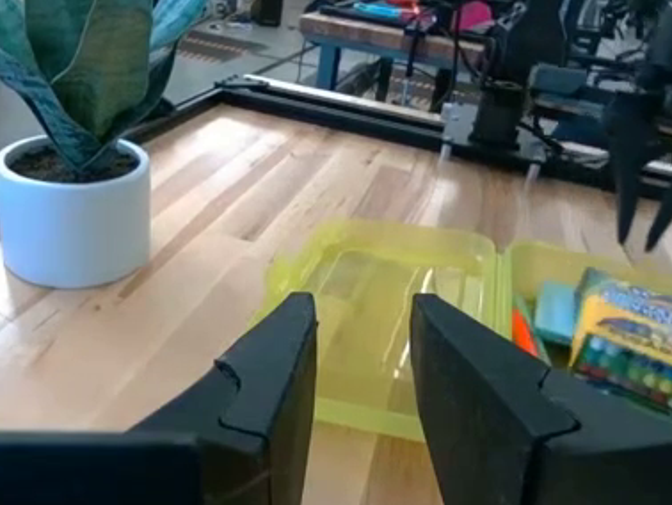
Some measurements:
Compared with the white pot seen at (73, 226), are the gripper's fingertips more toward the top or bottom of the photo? bottom
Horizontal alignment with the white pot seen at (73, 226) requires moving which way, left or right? left
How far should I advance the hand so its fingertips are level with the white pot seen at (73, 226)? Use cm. 22.8 cm
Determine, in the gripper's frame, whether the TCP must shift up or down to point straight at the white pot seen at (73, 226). down
